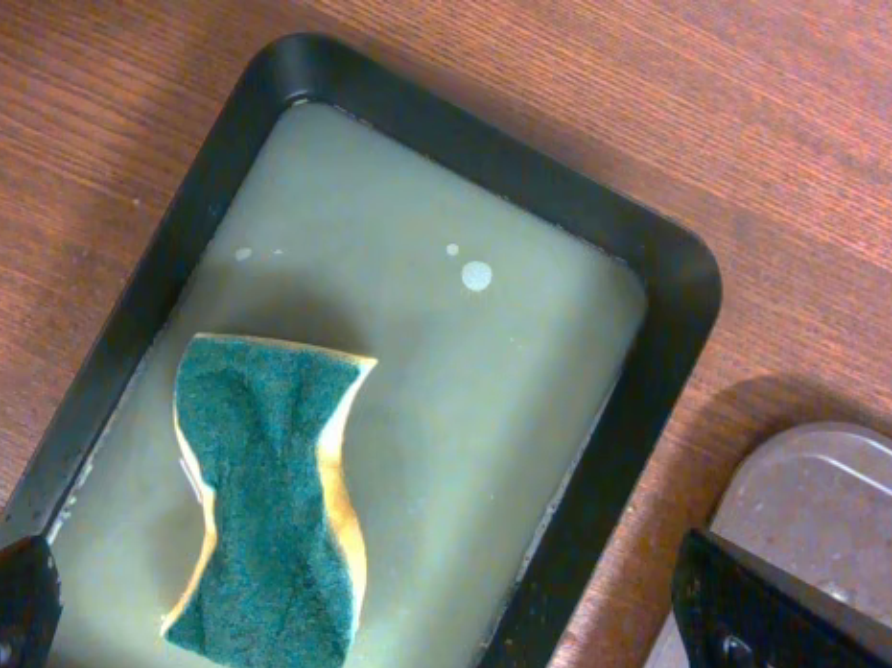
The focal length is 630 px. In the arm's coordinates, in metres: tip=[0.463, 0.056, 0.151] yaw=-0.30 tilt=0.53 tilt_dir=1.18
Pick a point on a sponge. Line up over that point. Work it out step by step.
Sponge: pixel (263, 615)
Where the gripper would land: (346, 457)
Gap right in the picture ≈ -0.028 m
Gap up in the picture ≈ -0.051 m
Picture right, in the arm's axes = (cos(yaw), sin(yaw)) = (cos(-0.30), sin(-0.30)) = (0.955, -0.296)
Picture up, in the arm's axes = (-sin(yaw), cos(yaw)) = (0.296, 0.955)
Move = gap right × picture right + gap up × picture up = -0.028 × (0.955, -0.296) + (-0.051) × (0.296, 0.955) = (-0.042, -0.040) m
Goal = tip + move = (0.463, 0.056) + (-0.042, -0.040) = (0.421, 0.016) m
Distance to move = √((-0.042)² + (-0.040)²) = 0.058 m
Lined up to begin with (within 0.02 m)? 0.058 ≥ 0.02, so no
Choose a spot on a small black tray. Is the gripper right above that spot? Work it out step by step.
Small black tray: pixel (305, 68)
Where the gripper would land: (346, 457)
Gap right in the picture ≈ -0.018 m
Gap up in the picture ≈ 0.150 m
Picture right, in the arm's axes = (cos(yaw), sin(yaw)) = (cos(-0.30), sin(-0.30)) = (0.955, -0.296)
Picture up, in the arm's axes = (-sin(yaw), cos(yaw)) = (0.296, 0.955)
Move = gap right × picture right + gap up × picture up = -0.018 × (0.955, -0.296) + 0.150 × (0.296, 0.955) = (0.027, 0.149) m
Goal = tip + move = (0.463, 0.056) + (0.027, 0.149) = (0.490, 0.205) m
Distance to move = √(0.027² + 0.149²) = 0.151 m
Lined up (within 0.02 m)? 0.151 ≥ 0.02, so no
